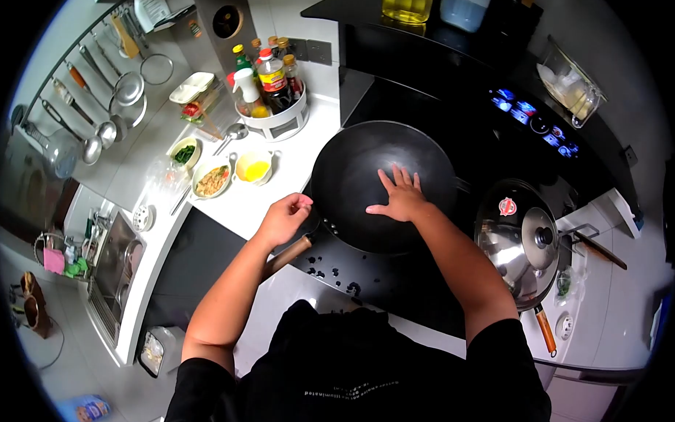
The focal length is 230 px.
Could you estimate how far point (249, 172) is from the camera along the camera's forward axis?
720 mm

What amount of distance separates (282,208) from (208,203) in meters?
0.481

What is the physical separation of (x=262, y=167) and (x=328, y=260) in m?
0.385

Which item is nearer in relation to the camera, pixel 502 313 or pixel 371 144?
pixel 502 313

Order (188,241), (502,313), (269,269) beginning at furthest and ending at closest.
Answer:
(188,241)
(269,269)
(502,313)

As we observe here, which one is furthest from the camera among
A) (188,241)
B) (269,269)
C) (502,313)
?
(188,241)

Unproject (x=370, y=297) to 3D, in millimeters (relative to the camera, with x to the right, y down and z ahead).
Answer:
(96, 249, 614)

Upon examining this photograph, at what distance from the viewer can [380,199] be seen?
63.6cm

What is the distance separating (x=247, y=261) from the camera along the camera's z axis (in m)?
0.343

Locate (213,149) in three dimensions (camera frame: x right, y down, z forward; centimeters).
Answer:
(-50.2, -24.8, 78.4)

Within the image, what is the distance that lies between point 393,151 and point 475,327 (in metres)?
0.516

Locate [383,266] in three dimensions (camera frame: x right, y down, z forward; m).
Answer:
(0.133, 0.160, 0.627)

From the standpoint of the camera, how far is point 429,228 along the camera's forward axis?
1.282 ft

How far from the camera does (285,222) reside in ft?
1.272

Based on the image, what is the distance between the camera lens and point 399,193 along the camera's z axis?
0.468 metres

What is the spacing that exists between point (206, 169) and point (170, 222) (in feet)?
0.826

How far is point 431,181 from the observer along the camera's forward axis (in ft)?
1.881

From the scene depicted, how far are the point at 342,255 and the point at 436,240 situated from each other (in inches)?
12.58

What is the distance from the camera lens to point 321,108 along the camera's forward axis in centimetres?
81.5

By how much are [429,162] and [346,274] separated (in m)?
0.389

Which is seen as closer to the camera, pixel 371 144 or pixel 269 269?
pixel 269 269

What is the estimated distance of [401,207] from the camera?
1.483 ft
